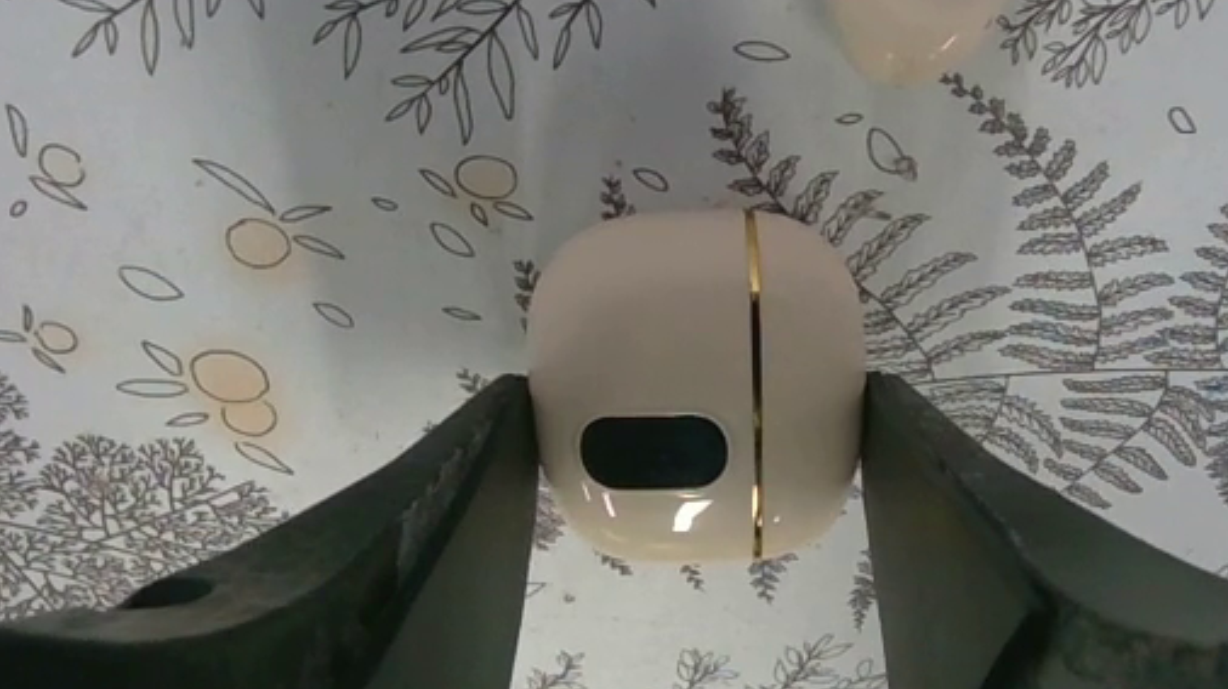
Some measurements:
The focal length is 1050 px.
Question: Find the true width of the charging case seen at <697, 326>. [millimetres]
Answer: 43 mm

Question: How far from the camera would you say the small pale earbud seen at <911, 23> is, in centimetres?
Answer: 12.1 cm

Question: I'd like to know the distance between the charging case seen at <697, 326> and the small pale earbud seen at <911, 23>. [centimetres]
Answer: 4.4 cm

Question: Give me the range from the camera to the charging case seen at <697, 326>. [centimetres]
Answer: 13.0 cm

